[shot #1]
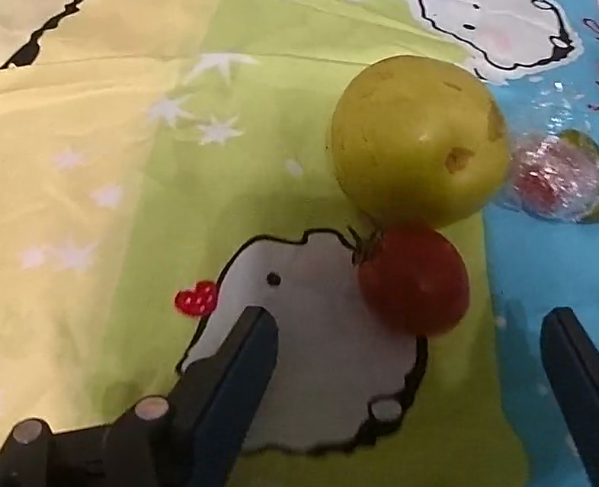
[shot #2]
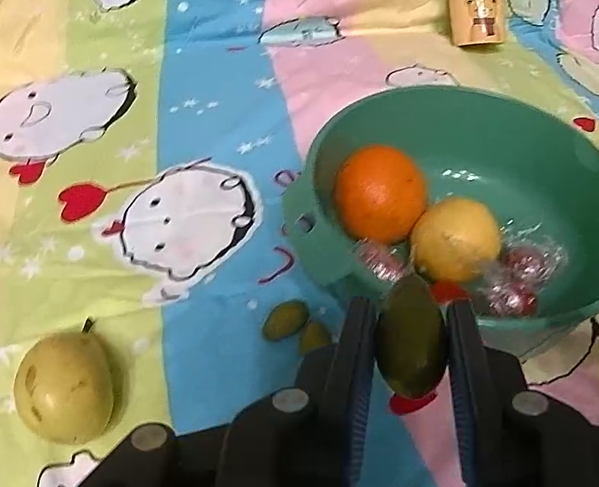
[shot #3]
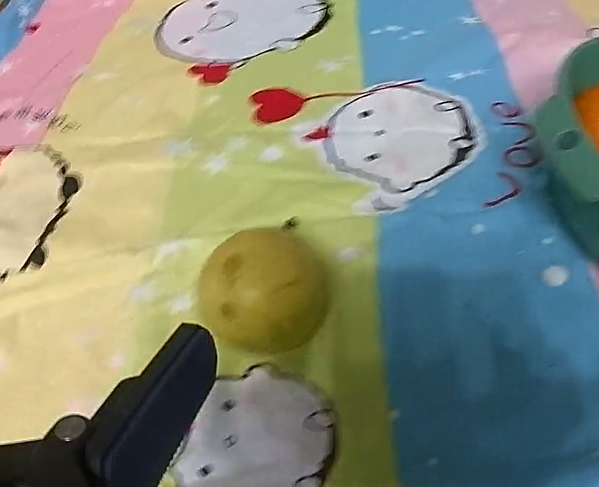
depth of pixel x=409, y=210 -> The camera is 25.5 cm from pixel x=409, y=210.
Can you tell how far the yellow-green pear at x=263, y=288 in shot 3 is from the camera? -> Close to 18.4 cm.
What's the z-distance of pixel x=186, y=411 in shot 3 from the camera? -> Its depth is about 9.9 cm.
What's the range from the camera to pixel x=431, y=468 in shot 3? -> Maybe 17.4 cm.
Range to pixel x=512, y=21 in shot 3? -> 38.0 cm from the camera.
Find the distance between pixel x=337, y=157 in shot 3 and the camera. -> Somewhere near 28.6 cm.
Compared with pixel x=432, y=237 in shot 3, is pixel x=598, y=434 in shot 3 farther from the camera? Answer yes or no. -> No
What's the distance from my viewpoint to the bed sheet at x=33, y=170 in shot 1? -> Looks like 15.0 cm.
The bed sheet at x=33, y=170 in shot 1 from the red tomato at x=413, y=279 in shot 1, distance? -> I'd say 13.7 cm.
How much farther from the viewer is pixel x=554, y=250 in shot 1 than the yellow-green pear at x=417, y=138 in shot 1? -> 3.6 cm farther.
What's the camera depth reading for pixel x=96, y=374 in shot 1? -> 12.1 cm or so.
